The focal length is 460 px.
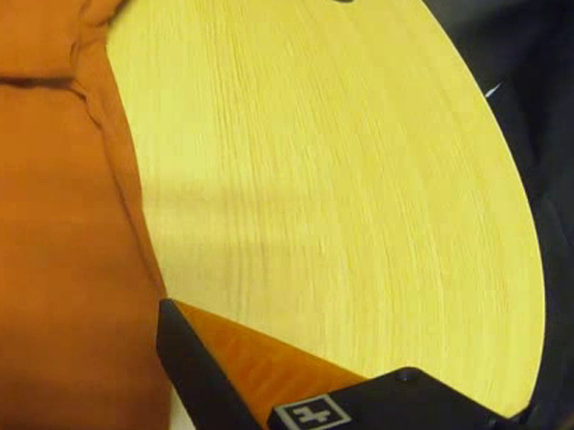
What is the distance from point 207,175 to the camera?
1.035ft

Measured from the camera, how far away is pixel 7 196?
0.796ft

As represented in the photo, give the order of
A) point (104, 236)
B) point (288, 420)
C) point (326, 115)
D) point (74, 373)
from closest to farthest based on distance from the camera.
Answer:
point (288, 420) < point (74, 373) < point (104, 236) < point (326, 115)

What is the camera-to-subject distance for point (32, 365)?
213 millimetres

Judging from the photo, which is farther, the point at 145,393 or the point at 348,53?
the point at 348,53

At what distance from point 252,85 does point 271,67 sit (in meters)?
0.035

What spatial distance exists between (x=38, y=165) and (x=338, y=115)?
9.93 inches

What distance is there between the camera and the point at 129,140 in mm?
299

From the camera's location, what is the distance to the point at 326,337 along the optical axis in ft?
0.976

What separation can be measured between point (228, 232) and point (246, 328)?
0.536ft

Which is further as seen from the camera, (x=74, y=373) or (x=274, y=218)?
(x=274, y=218)

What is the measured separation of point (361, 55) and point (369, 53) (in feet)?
0.044

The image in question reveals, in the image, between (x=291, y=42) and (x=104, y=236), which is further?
(x=291, y=42)

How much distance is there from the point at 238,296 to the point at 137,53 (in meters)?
0.240

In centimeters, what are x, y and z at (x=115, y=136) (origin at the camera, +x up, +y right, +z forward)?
(6.3, -12.0, 29.4)

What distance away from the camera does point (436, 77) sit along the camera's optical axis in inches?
18.31

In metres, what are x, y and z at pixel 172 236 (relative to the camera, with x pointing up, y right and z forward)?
(-0.016, -0.073, 0.286)

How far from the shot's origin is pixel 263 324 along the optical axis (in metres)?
0.285

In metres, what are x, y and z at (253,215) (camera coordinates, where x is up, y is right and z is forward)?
(0.000, -0.023, 0.315)

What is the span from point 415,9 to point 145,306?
513mm

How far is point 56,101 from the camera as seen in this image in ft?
0.937

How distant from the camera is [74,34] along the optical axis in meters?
0.301

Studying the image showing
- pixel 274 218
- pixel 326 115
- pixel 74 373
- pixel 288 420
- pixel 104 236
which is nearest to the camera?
pixel 288 420
